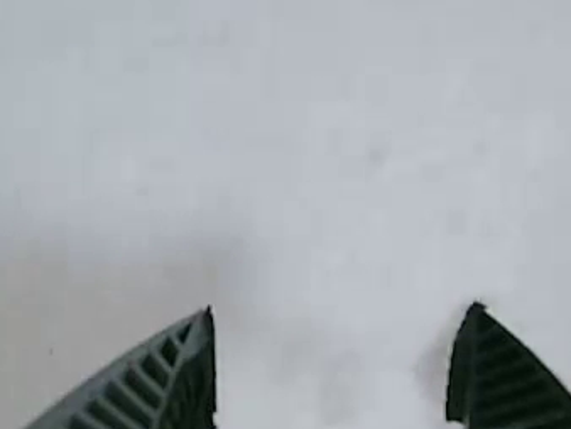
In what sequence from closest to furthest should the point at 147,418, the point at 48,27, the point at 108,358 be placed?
the point at 147,418
the point at 108,358
the point at 48,27

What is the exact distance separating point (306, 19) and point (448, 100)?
0.166 ft

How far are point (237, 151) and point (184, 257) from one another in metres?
0.035

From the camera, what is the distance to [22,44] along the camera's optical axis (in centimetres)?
22.0

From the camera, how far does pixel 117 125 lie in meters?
0.212

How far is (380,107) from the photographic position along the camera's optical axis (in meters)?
0.225

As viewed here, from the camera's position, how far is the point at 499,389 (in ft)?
0.353

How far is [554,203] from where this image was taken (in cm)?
21.8

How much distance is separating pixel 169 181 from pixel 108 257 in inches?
1.06

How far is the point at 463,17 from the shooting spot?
9.63 inches

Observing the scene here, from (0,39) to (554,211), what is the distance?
0.167m

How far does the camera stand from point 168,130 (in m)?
0.213

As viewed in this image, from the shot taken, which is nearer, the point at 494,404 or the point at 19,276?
the point at 494,404

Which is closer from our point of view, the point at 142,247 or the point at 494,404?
the point at 494,404

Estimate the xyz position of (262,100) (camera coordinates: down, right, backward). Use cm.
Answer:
(-3.3, -0.7, -22.2)

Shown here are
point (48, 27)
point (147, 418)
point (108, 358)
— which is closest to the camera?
point (147, 418)

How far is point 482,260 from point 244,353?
69mm

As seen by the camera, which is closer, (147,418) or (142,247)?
(147,418)

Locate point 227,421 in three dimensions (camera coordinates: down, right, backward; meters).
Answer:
(0.048, -0.014, -0.180)

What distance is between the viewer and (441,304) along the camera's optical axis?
0.200 meters

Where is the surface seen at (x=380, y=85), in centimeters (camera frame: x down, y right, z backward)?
(-3.9, 2.9, -22.9)

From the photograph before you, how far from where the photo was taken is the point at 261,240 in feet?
0.662
